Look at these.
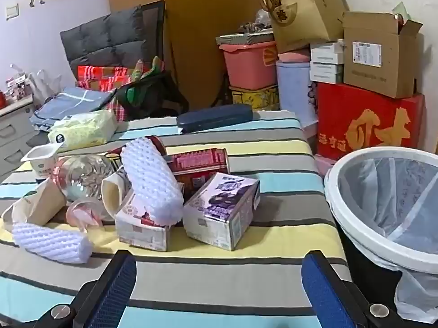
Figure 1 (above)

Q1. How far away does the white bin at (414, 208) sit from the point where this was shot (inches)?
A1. 14.5 inches.

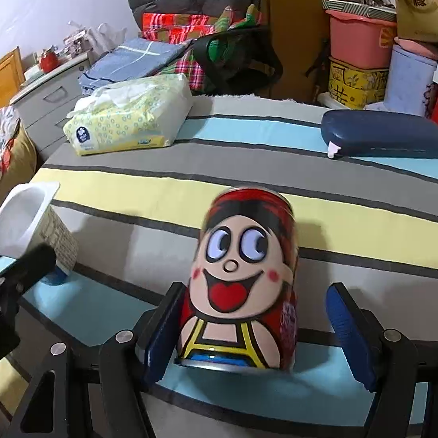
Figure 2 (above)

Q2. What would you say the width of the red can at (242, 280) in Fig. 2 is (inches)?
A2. 1.7 inches.

